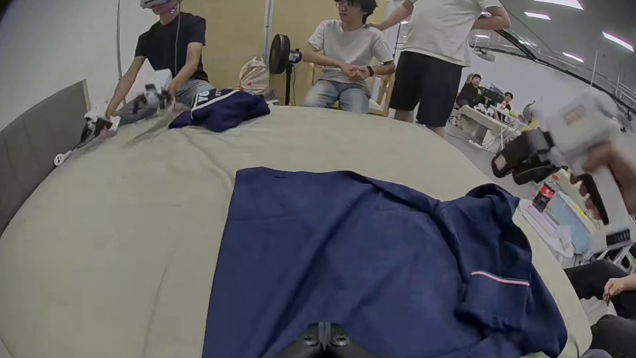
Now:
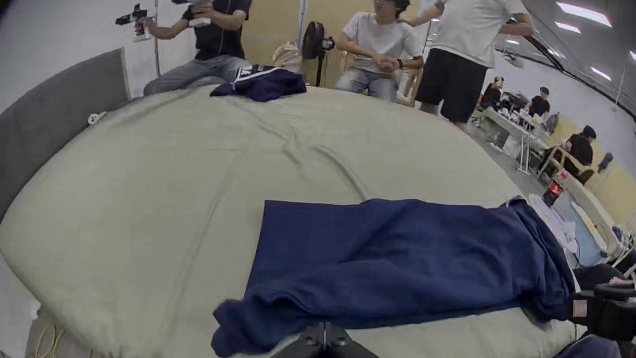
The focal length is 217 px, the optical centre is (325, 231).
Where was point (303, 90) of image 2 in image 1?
[266, 112]
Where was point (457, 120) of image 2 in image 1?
[434, 124]
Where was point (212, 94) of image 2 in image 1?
[170, 125]
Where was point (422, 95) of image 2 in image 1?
[396, 101]
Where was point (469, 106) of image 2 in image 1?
[446, 108]
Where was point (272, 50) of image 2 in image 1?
[238, 67]
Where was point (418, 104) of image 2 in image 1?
[392, 112]
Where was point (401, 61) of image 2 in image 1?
[371, 68]
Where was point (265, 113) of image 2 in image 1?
[219, 149]
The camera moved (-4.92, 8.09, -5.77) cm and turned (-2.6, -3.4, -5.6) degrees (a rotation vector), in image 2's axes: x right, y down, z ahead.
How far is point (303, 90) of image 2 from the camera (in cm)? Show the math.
In image 1: (266, 112)
Lens distortion: too large to triangulate
Depth ≈ 80.7 cm
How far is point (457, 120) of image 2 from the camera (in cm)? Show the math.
In image 1: (434, 124)
Lens distortion: too large to triangulate
Depth ≈ 107.8 cm
